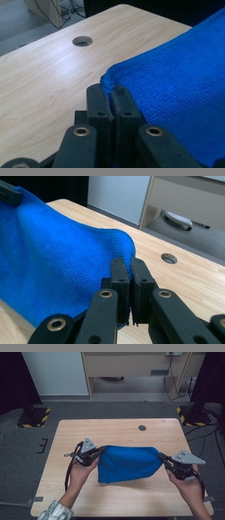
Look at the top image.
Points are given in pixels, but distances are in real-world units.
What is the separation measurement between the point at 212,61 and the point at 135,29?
403 millimetres

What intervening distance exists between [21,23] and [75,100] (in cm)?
167.0

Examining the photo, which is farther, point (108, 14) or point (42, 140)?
point (108, 14)

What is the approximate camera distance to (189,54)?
0.157 m

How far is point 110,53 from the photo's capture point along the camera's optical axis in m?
0.452

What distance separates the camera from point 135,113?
8.2cm

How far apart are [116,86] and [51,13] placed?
172.2 centimetres

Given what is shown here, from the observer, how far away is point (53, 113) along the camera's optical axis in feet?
1.037

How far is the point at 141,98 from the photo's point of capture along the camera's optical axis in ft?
0.403

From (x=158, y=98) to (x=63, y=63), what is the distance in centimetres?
32.1

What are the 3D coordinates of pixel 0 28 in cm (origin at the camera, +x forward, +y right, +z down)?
(163.9, -99.0, -49.4)

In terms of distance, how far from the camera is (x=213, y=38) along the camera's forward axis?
175mm

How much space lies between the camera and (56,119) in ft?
1.013

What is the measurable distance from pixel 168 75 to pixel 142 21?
46.7 centimetres

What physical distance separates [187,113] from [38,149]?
0.715 feet

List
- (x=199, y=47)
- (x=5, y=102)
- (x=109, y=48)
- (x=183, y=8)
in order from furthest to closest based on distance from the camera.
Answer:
(x=183, y=8), (x=109, y=48), (x=5, y=102), (x=199, y=47)

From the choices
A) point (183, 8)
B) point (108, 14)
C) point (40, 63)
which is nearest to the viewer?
point (40, 63)

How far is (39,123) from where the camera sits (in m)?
0.300

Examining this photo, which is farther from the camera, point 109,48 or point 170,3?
point 170,3

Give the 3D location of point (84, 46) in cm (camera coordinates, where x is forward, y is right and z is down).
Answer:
(46.6, -6.8, -8.8)

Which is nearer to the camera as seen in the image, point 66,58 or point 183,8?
point 66,58

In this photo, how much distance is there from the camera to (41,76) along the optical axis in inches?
14.94

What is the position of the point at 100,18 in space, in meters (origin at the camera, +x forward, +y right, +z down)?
(0.576, -0.036, -0.189)
